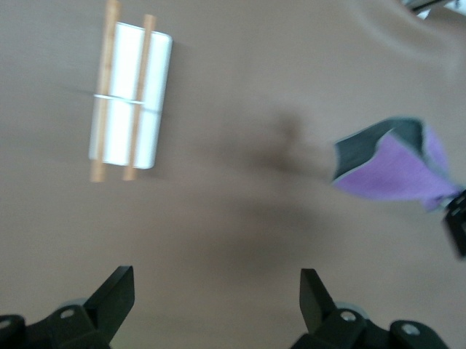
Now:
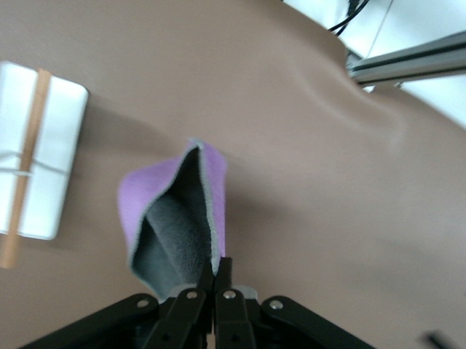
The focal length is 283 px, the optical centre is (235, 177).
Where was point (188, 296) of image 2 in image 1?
on the gripper
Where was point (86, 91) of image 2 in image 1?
[170, 40]
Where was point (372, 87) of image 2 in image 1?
[427, 12]
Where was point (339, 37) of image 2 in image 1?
out of view
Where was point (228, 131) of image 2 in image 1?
[289, 68]
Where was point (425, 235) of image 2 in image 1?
out of view
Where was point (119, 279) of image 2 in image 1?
[203, 204]
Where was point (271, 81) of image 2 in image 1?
[326, 17]
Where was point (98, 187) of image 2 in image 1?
[184, 124]
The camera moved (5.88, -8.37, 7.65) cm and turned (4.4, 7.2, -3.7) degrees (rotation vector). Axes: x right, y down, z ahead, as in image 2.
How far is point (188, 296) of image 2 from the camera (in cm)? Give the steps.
In image 1: it moves with the camera, so can't triangulate
Depth by eye ≈ 11.7 cm
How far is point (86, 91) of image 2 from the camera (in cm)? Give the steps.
In image 1: (170, 40)
Lens distortion: small
Corrected for the turn = (170, 40) rotated by (-4.4, -7.2, 3.7) degrees = (143, 57)
Shift in x = 143 - 86 = 57 px
Pixels from centre = 143 - 235 = -92 px
Depth = (focal length · move right - pixels from centre · move ahead) / shift = (283 · 5.88 - (-92) · 7.65) / 57 = (1664.04 - (-703.8)) / 57 = 2367.84 / 57 = 41.5 cm
